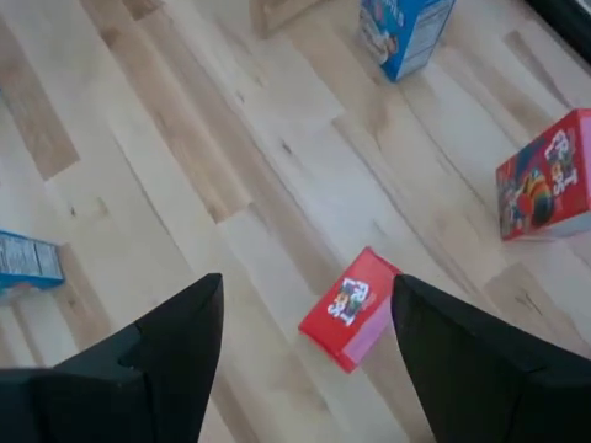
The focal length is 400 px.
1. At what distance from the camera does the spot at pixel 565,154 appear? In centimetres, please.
29.2 centimetres
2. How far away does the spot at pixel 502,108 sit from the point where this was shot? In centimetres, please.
41.6 centimetres
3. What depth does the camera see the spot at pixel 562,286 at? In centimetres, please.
37.5 centimetres
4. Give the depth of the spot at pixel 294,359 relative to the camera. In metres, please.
0.371 metres
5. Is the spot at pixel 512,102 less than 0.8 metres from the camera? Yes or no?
Yes
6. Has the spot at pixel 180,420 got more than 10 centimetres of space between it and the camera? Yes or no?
No
